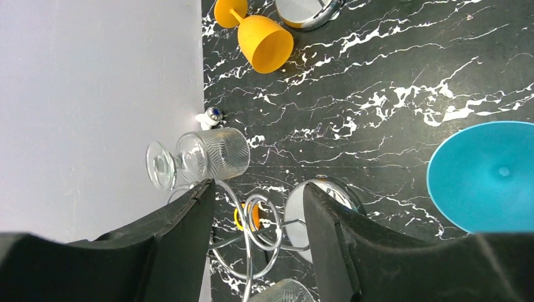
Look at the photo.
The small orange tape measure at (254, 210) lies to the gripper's left.
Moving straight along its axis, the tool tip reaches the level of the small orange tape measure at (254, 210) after 19 cm.
